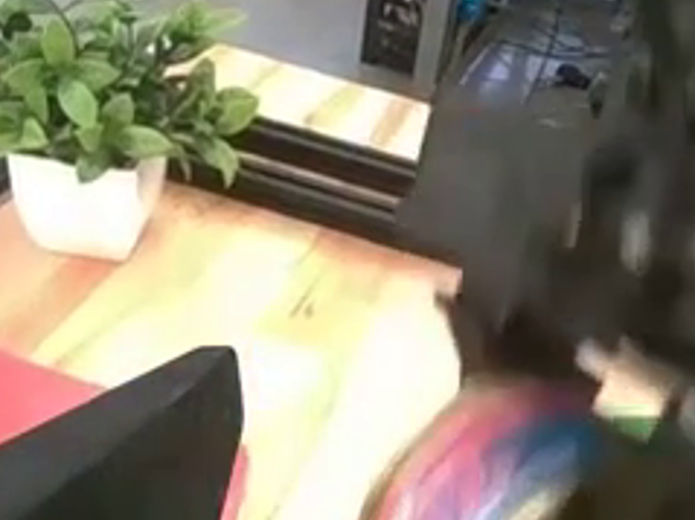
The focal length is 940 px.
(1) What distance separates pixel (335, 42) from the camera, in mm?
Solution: 2772 mm
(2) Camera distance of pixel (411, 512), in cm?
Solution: 24.1 cm
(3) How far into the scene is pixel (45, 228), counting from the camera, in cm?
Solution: 54.3 cm
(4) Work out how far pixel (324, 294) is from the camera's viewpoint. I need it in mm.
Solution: 555 mm
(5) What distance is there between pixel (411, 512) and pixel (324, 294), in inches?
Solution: 12.5 in
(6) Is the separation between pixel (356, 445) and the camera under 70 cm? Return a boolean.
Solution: true
